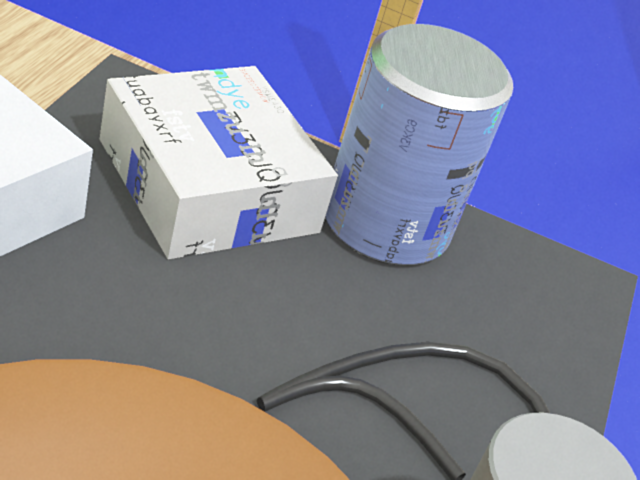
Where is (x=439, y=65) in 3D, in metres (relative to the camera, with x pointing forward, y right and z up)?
(0.540, 0.059, 0.086)

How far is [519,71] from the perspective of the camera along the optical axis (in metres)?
2.388

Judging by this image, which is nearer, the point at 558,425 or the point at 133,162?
the point at 558,425

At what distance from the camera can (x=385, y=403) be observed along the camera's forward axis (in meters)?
0.507

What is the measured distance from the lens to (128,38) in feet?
6.954

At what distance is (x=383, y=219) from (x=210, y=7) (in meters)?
1.797

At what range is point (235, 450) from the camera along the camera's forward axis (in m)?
0.454

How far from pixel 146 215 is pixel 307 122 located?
1.496 metres

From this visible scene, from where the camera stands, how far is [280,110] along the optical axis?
0.601 meters

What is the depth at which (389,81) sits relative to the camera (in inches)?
20.74

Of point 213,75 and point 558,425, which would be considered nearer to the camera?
point 558,425

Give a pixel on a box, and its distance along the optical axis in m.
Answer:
[214,160], 0.554 m

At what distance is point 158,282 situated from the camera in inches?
21.22

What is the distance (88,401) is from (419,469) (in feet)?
0.488

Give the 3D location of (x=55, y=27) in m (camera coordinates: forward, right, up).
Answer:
(0.688, -0.166, 0.133)

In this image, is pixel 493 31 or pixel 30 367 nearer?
pixel 30 367

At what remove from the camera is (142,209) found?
1.875ft

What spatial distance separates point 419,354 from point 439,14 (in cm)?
205.4
